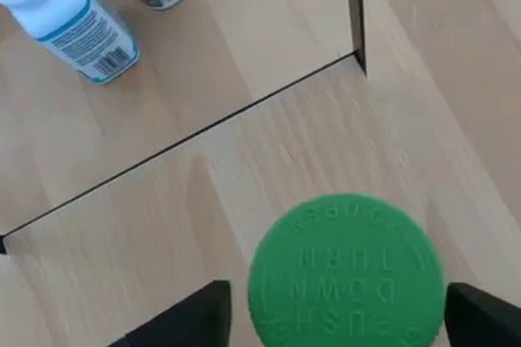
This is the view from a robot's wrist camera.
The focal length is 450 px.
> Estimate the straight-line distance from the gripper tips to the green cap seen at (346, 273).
1.2 centimetres
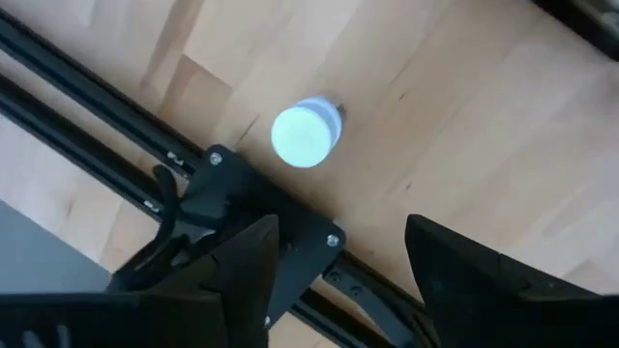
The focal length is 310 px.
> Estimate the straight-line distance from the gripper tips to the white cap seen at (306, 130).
7.4 centimetres
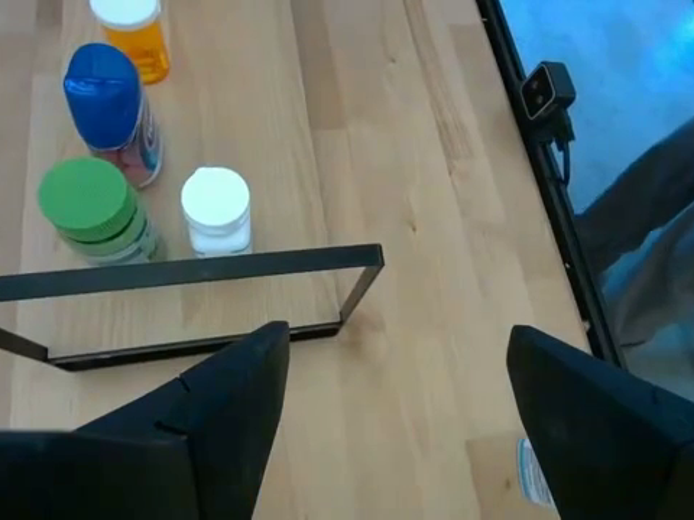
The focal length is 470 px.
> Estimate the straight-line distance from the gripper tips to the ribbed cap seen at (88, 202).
21.4 centimetres
